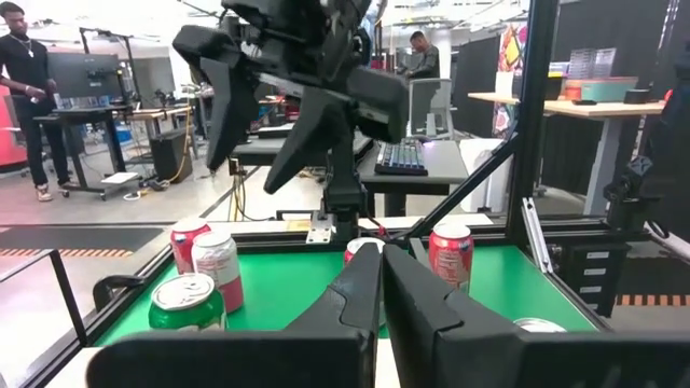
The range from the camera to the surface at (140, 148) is 4.73 m.
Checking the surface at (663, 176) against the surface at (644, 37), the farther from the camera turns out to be the surface at (644, 37).
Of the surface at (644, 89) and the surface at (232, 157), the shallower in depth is the surface at (232, 157).
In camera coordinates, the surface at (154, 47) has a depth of 4.72 m.
